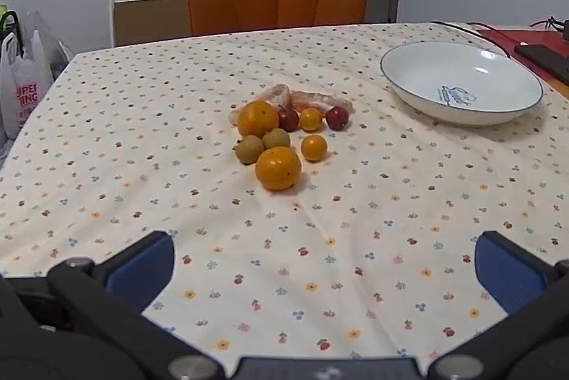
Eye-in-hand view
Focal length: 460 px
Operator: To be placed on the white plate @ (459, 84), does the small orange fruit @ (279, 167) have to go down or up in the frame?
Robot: Up.
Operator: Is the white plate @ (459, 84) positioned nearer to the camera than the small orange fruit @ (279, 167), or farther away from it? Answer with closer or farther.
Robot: Farther.
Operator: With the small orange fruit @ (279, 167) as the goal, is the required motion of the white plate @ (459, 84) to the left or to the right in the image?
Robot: Left.
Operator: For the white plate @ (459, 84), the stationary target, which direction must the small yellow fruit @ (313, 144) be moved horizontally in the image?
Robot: Right.
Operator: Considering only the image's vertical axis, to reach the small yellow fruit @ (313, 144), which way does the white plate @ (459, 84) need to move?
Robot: Down.
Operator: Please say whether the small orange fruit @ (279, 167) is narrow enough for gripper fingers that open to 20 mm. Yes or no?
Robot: No.
